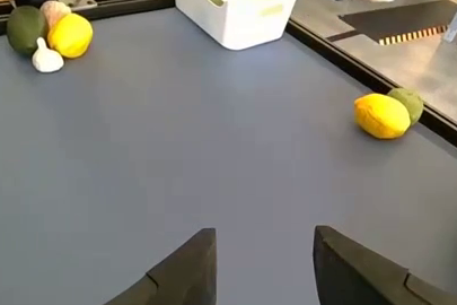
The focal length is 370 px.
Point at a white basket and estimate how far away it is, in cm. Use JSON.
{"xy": [237, 6], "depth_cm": 53.5}
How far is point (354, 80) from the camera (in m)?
0.578
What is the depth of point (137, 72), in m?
0.518
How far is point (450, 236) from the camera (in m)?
0.390
